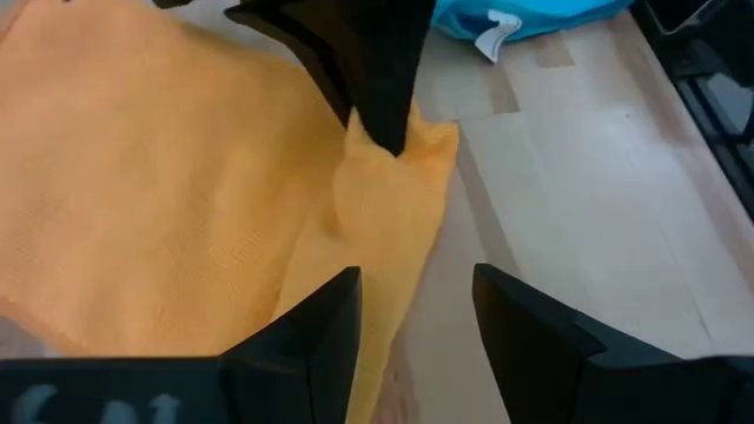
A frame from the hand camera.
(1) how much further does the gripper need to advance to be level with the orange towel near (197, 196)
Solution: 6.0 cm.
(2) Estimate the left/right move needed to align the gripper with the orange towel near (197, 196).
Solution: 8.9 cm left.
